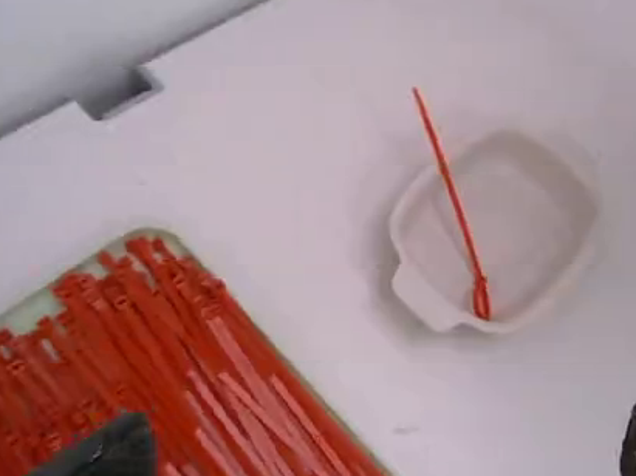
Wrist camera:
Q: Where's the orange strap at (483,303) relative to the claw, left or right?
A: Right.
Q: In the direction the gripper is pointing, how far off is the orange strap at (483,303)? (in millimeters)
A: 351 mm.
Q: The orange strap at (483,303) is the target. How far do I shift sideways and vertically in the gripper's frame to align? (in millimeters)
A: Right by 79 mm, down by 211 mm.
